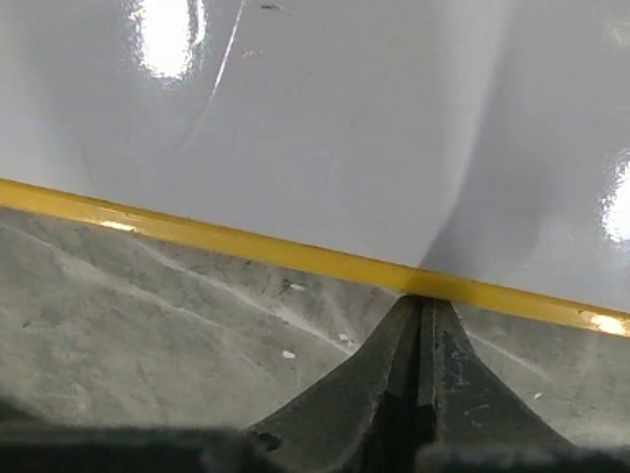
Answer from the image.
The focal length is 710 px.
1. what is distance of the surface at 182,94 to the camera
Maybe 13.1 cm.
2. Work out how far the surface at 145,362 is from the camera's viewpoint.
It's about 17.5 cm away.
3. what is distance of the surface at 294,390 to the camera
Its depth is about 17.1 cm.
4. Is the camera more than 7 cm away from the surface at 58,38? True or false?
True
5. Say the depth of the surface at 161,15.
The camera is 12.3 cm from the surface at 161,15.
6. How far do you reckon the surface at 182,94 is from the surface at 161,15?
~1.4 cm
